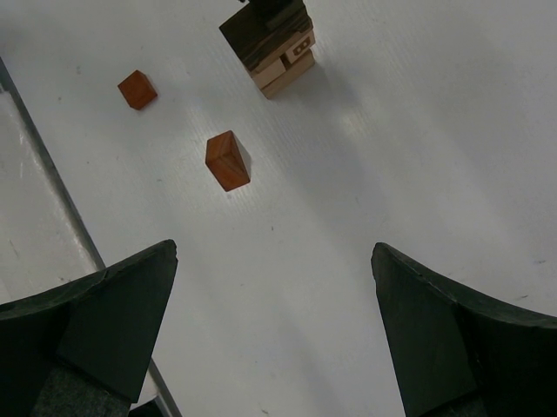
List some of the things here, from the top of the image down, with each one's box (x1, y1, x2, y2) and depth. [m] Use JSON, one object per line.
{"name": "small brown wooden cube", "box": [220, 0, 315, 99], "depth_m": 0.274}
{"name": "dark brown wooden block", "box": [220, 3, 312, 75], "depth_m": 0.249}
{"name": "light wooden block", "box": [285, 30, 315, 63], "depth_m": 0.296}
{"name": "light wooden block", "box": [261, 50, 315, 99], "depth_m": 0.324}
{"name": "light wooden block", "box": [252, 59, 286, 89], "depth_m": 0.303}
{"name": "reddish-brown wooden block", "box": [118, 70, 158, 110], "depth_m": 0.364}
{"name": "reddish-brown wooden block", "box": [205, 131, 251, 192], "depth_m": 0.334}

